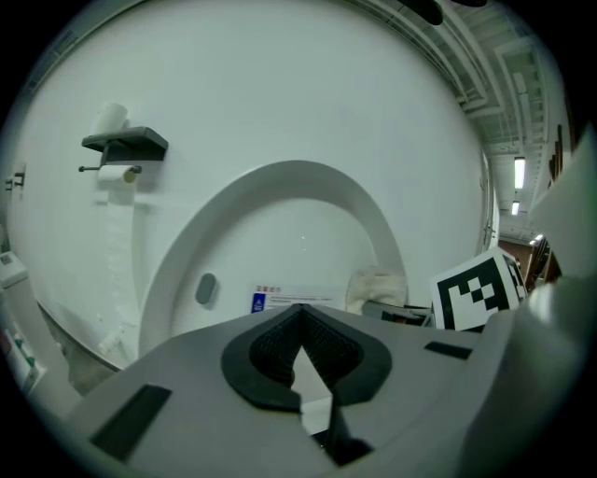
Point (x=343, y=123) sits 334 millimetres from the camera.
Point (x=340, y=343) sits 65 millimetres from the camera.
Point (x=424, y=189) sits 462 millimetres from the camera.
Point (x=370, y=211) sits 218 millimetres from the camera.
Point (x=303, y=356) sits 197 millimetres from the camera.
Point (x=244, y=359) sits 45 millimetres from the camera.
The 3D distance between point (x=303, y=356) and point (x=244, y=359) comes to 215 millimetres.
From the look of it, point (x=304, y=272) is 204 millimetres from the camera.
